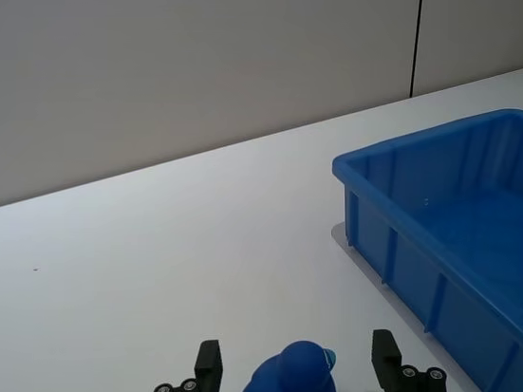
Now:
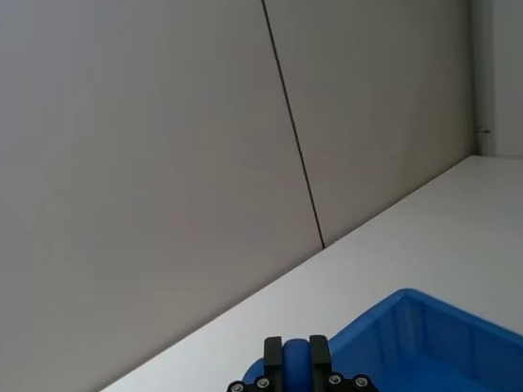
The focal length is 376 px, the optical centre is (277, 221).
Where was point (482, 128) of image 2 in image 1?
out of view
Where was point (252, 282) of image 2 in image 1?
[329, 108]
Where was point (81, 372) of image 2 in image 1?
[152, 137]
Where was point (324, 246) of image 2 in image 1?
[411, 95]
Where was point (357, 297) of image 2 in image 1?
hidden
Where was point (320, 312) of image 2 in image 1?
hidden
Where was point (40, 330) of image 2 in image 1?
[123, 80]
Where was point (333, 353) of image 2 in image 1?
[419, 140]
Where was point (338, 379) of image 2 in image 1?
on the gripper
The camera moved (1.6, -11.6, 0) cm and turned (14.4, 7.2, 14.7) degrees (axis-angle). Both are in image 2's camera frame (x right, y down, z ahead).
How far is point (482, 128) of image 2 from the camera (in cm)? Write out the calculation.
Same point in image 1: out of view, so can't triangulate
Depth ≈ 72.9 cm
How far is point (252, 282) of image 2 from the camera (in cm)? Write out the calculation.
Same point in image 1: (329, 108)
Lens distortion: small
Without the rotation = (329, 108) rotated by (-14.4, -7.2, -14.7) degrees = (263, 202)
Parallax in y = 202 − 282 = -80 px
Pixels from centre = 202 − 221 = -19 px
Depth = (focal length × move down − pixels from centre × move ahead) ÷ parallax = (376 × (-11.6) − (-19) × 0) ÷ (-80) = (-4361.6 − 0) ÷ (-80) = -4361.6 ÷ (-80) = 54.5 cm
